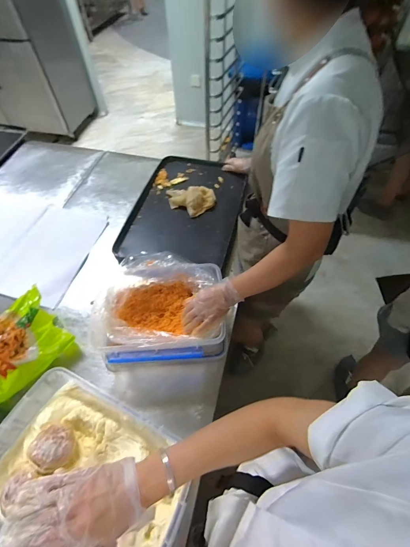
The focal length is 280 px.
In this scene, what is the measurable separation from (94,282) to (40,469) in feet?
1.785

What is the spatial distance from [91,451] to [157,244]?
0.652 meters

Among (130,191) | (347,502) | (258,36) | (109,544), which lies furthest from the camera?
(258,36)

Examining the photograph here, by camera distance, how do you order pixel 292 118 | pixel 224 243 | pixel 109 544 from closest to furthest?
pixel 109 544 → pixel 292 118 → pixel 224 243

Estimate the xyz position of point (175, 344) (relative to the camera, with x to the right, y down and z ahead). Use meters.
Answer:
(-0.073, 0.180, 0.699)

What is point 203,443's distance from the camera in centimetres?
42.1

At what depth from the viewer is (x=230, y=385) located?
1.328 meters

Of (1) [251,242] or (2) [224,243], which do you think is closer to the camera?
(1) [251,242]

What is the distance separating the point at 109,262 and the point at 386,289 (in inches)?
41.76

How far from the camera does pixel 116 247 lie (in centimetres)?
97.2

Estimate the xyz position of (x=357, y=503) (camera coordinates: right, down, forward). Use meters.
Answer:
(0.128, 0.193, 0.233)

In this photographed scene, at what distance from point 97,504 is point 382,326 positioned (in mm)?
1128

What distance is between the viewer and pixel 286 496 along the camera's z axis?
0.304 metres

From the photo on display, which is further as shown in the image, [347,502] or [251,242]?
[251,242]

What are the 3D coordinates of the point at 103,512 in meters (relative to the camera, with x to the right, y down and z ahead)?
(-0.130, 0.306, 0.355)

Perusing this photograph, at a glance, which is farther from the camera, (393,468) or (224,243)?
(224,243)

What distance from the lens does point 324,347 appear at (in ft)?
5.495

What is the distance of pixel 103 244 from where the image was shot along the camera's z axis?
41.24 inches

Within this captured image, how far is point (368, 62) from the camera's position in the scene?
18.83 inches

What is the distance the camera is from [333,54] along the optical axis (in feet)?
1.529

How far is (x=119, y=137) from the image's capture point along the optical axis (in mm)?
2502

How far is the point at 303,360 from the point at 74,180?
62.90 inches

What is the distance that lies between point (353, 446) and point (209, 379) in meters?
0.536
